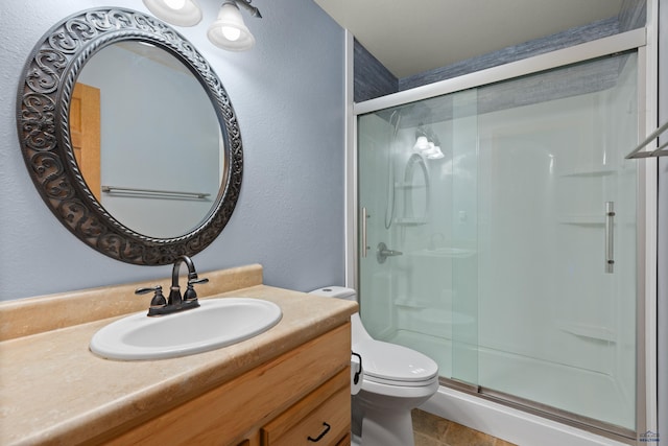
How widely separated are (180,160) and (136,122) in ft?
0.58

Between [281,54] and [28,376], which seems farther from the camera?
[281,54]

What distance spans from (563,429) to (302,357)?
1.49 metres

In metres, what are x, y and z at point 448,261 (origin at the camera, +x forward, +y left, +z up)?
(1.96, -0.74, -0.25)

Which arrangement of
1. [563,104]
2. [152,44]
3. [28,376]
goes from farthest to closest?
[563,104] → [152,44] → [28,376]

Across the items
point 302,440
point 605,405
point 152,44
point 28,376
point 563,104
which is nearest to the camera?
point 28,376

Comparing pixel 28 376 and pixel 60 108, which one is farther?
pixel 60 108

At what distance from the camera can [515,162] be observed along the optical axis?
210cm

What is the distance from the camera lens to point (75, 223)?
2.81 ft

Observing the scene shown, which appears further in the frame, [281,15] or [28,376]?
[281,15]

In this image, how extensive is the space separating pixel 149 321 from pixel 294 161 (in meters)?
1.01

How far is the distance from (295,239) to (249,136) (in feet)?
1.87

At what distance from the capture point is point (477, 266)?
76.0 inches

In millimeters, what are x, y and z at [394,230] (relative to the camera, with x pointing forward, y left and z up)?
(2141, -426, -52)

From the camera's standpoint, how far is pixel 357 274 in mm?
2100

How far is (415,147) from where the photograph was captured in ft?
6.69

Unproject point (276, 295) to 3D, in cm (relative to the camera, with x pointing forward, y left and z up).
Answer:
(115, 22, -27)

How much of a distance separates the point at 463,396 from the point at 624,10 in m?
2.37

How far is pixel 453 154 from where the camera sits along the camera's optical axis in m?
1.94

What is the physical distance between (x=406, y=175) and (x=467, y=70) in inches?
41.9

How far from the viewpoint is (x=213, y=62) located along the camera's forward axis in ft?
4.00

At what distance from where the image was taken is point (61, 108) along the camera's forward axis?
0.83 m

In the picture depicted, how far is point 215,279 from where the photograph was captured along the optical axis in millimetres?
1167
